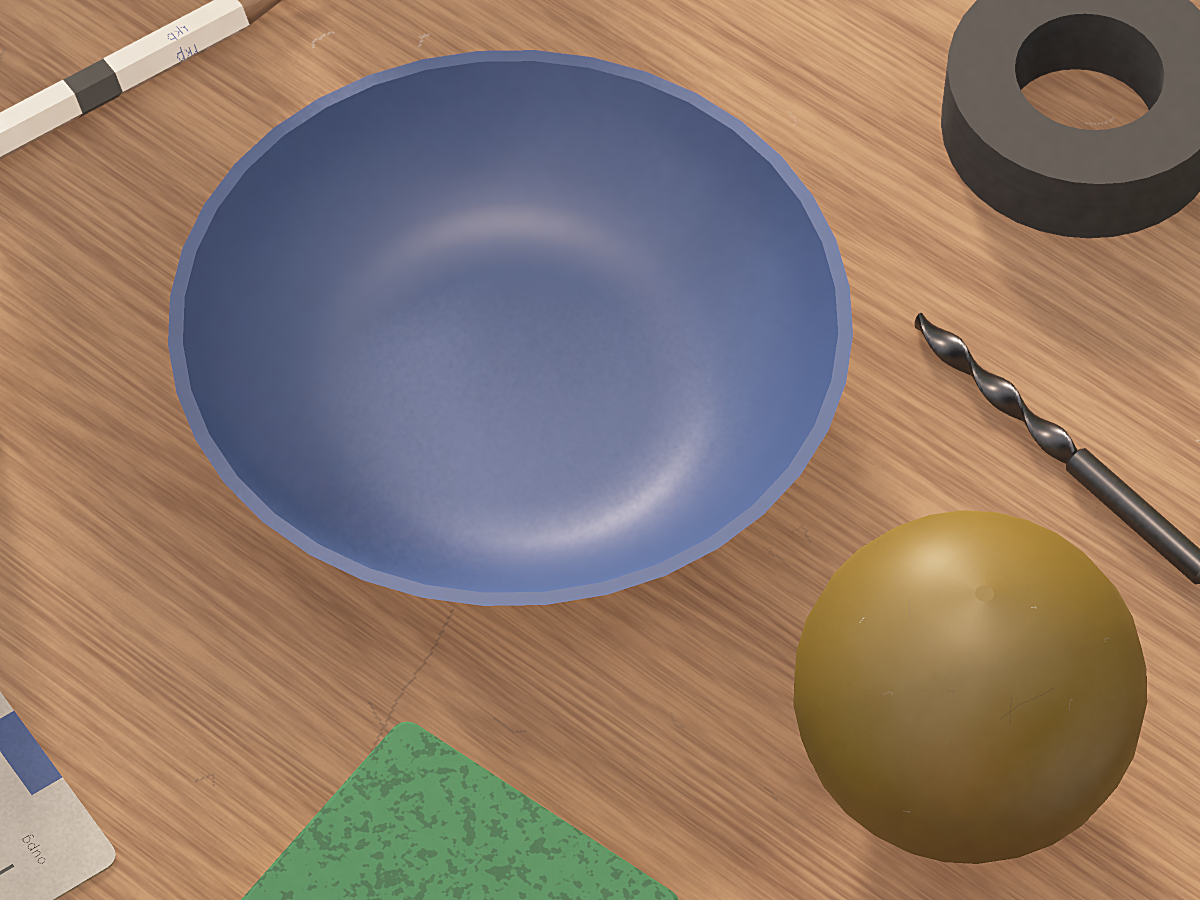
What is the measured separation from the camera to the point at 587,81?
2.873 ft

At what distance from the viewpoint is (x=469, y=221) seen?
879 millimetres

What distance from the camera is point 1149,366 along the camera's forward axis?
867 mm

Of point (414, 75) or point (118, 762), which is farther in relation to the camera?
point (414, 75)

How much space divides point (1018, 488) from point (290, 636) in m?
0.152

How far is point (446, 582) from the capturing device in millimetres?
814

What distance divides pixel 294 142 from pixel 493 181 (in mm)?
44

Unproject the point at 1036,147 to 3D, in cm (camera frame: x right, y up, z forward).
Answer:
(9.2, 6.4, 87.5)

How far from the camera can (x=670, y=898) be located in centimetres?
75.4

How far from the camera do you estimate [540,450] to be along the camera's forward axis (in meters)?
0.849

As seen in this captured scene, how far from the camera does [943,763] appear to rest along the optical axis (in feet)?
2.474

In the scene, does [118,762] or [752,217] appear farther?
[752,217]

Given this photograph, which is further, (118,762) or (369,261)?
(369,261)

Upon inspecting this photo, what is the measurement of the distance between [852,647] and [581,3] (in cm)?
21.5

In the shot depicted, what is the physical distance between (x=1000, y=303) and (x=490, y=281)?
0.354 feet

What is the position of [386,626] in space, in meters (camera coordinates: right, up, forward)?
(-0.043, -0.035, 0.830)

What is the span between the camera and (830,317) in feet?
2.759
